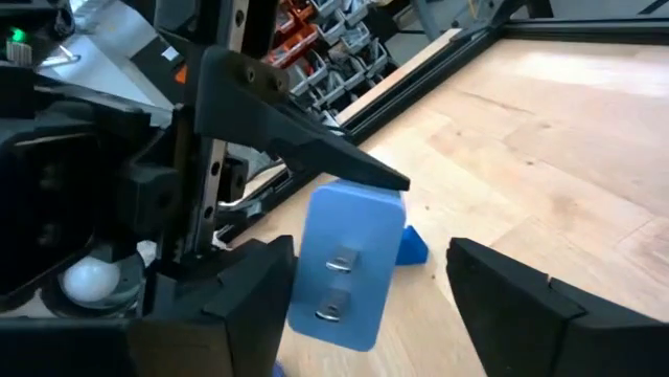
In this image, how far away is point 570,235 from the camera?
0.776ft

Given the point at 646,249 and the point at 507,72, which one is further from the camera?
the point at 507,72

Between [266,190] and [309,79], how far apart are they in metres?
1.60

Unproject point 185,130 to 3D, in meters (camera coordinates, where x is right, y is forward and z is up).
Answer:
(-0.059, 0.131, 0.023)

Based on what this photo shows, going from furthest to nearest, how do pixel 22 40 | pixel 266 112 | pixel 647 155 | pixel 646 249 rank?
pixel 647 155
pixel 646 249
pixel 22 40
pixel 266 112

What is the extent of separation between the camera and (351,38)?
1.96m

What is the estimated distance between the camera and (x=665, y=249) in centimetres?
19.7

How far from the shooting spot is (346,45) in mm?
1977

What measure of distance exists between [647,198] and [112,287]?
547mm

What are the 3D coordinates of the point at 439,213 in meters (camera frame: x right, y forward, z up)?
(0.102, 0.330, -0.023)

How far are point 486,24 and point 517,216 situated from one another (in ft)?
1.26

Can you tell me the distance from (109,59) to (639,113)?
5.33m

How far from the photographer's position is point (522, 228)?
0.26m

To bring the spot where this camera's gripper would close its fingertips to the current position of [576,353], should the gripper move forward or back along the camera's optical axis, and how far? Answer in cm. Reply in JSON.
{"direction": "back", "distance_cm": 5.4}

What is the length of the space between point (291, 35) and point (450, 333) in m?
2.04

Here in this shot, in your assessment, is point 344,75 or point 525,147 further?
point 344,75

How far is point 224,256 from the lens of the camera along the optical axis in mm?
156

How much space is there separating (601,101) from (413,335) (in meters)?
0.27

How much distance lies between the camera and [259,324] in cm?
7.4

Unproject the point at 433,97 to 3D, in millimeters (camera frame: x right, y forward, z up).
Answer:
(149, 511, 139)

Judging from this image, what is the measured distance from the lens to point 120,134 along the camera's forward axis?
0.12 metres

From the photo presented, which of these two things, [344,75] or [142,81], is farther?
[142,81]

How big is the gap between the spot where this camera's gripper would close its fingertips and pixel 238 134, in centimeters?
5.9

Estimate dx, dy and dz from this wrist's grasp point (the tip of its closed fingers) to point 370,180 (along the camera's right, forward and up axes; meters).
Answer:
(0.002, 0.009, 0.022)

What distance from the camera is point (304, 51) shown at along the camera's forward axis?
2030 millimetres

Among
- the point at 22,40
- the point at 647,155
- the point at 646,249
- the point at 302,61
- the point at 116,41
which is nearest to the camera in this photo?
the point at 22,40

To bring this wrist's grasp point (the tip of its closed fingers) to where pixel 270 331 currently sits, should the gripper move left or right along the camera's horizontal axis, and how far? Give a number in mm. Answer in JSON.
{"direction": "left", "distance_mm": 26}
